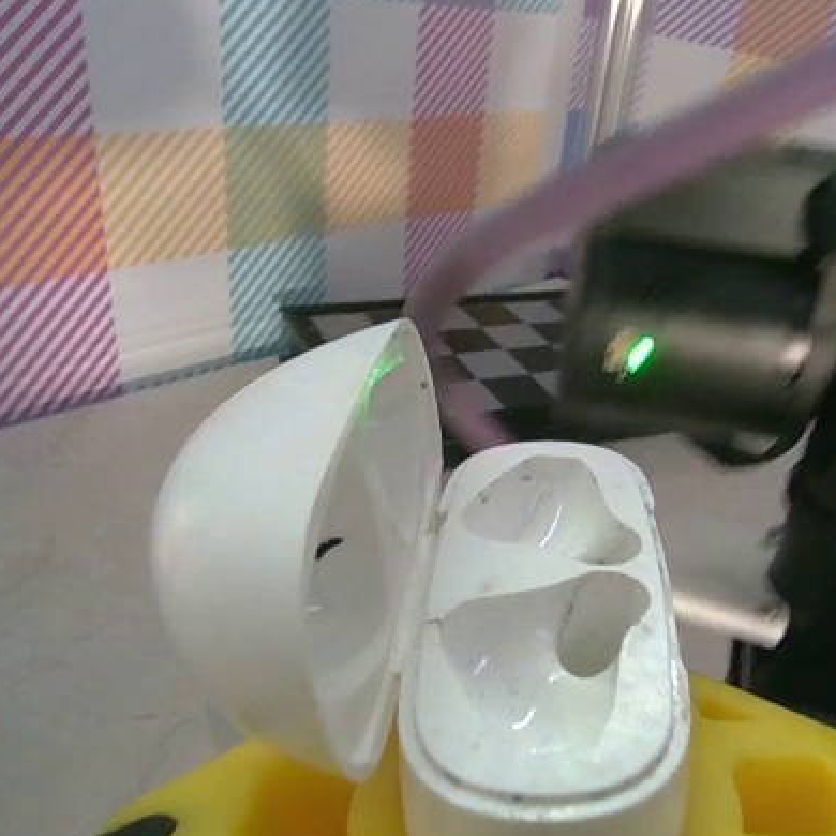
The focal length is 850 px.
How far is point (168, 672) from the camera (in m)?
0.37
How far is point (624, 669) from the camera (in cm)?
6.0
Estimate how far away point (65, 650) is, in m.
0.37
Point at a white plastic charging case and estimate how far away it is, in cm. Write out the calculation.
Pixel: (331, 594)
Opposite edges: (225, 405), (682, 817)
Size in pixels = √((682 − 225)² + (817 − 405)²) = 615 px
Real size ≈ 4.3 cm
Depth = focal length × real size / size in pixels = 850 × 4.3 / 615 = 5.9 cm
